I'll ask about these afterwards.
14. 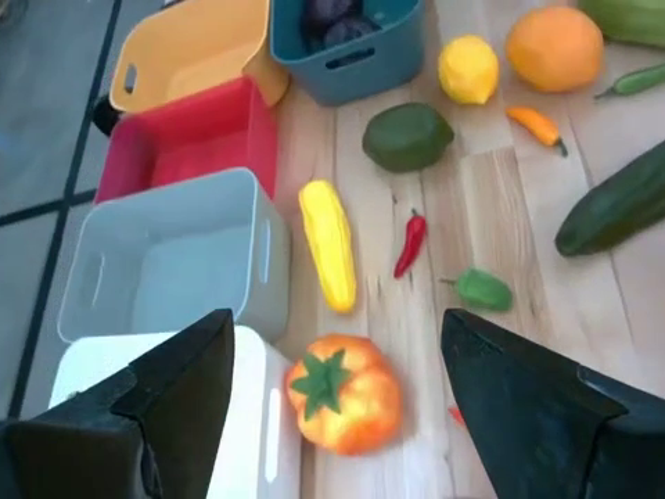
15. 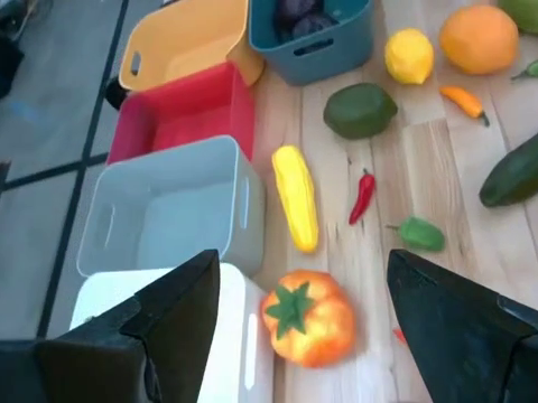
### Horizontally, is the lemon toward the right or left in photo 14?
Right.

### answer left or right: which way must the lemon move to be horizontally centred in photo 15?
Left.

